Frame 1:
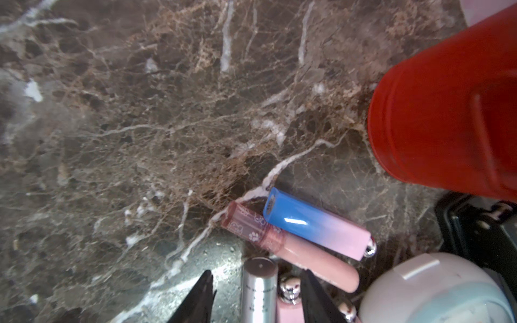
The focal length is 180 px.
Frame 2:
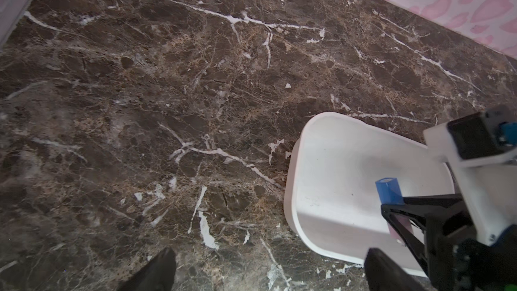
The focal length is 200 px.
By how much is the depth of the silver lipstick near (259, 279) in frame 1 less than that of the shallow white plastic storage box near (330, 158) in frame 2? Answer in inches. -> 8 inches
